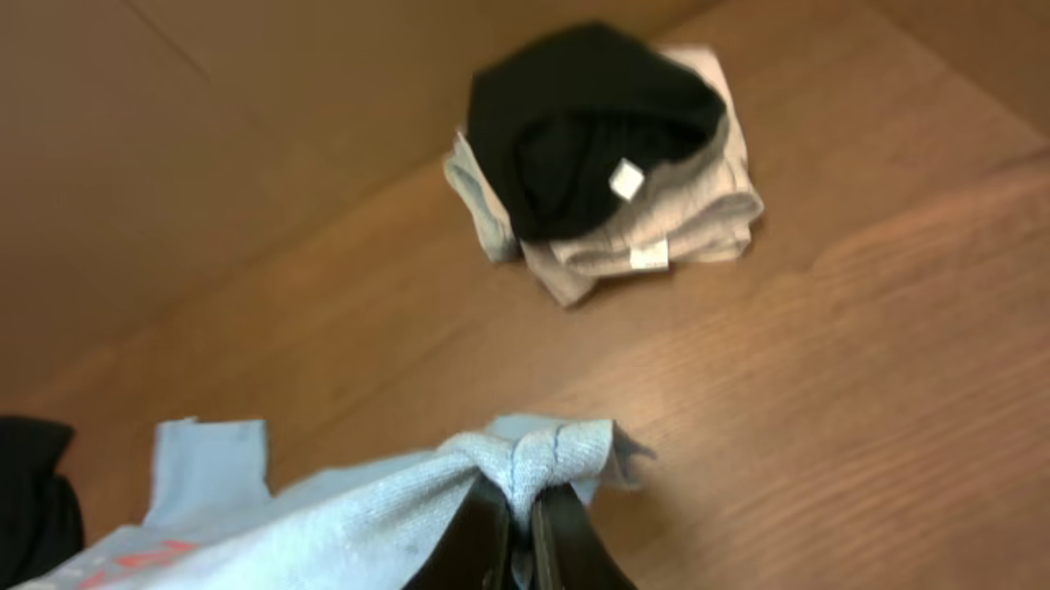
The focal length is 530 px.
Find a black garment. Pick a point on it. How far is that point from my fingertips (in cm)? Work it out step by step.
Where the fingertips would meet: pixel (519, 487), depth ≈ 9.5 cm
Black garment: pixel (584, 104), depth ≈ 49.1 cm
Forward = object depth - fingertip depth = 49.1 - 9.5 = 39.6 cm
Right of the fingertips ≈ 6.0 cm
Down from the fingertips ≈ -20.9 cm
Total distance = √(forward² + right² + down²) = √(39.6² + 6.0² + (-20.9)²) = 45.2 cm
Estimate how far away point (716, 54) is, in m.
0.666
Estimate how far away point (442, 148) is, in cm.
73.2
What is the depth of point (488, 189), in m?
0.569
